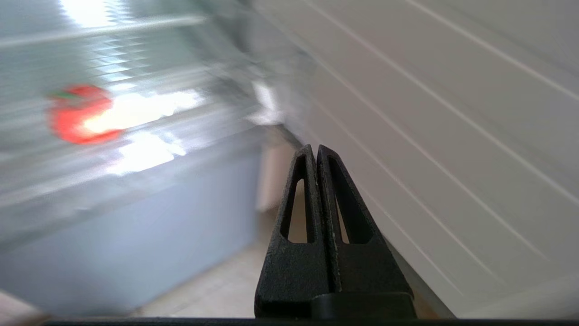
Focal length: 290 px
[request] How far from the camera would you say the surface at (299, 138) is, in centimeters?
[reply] around 44.7 cm
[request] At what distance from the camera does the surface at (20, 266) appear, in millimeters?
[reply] around 553 mm
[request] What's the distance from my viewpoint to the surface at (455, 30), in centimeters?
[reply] around 20.7 cm
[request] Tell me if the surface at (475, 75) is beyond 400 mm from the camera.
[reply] no
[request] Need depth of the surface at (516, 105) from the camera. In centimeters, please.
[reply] around 19.9 cm
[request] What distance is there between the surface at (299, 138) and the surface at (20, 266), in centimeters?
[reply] around 59.0 cm
